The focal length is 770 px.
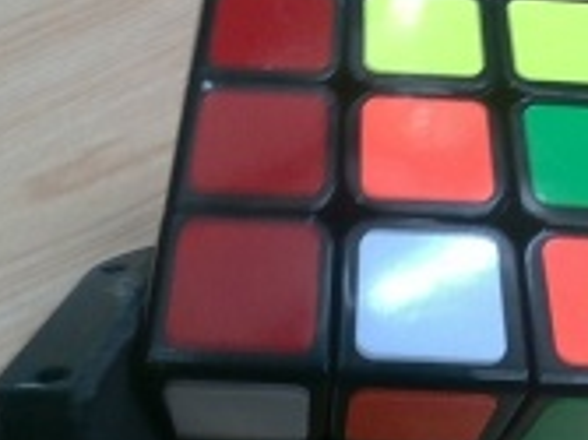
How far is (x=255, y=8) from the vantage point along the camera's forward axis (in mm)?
88

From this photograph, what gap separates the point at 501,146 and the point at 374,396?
2.9 cm

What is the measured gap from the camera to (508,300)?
0.070 metres

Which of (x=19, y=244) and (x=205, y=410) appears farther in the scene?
(x=19, y=244)

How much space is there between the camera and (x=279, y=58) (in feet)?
0.277

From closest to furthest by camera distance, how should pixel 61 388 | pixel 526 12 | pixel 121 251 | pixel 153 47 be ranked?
pixel 61 388 < pixel 526 12 < pixel 121 251 < pixel 153 47

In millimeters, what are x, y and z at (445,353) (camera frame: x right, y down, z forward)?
(14, 12, 67)

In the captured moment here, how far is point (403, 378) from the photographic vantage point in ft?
0.219

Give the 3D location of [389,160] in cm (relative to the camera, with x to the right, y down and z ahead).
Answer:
(1.0, -0.6, 7.8)

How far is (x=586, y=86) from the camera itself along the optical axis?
0.082m

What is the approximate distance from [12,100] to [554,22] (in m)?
0.119

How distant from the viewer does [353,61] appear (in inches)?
3.31

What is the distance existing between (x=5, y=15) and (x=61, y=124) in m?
0.037

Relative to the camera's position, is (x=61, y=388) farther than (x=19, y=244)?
No

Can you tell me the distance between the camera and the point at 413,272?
0.071 metres

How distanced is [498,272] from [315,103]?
26 mm

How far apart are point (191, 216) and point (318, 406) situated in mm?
22

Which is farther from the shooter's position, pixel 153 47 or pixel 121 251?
pixel 153 47

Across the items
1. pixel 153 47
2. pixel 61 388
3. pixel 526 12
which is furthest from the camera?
pixel 153 47

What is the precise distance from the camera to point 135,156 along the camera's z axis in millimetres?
158

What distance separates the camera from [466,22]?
8.7 centimetres

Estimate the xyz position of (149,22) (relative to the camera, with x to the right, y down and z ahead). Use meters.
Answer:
(-0.033, -0.045, 0.180)

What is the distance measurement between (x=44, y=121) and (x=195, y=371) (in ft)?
0.362
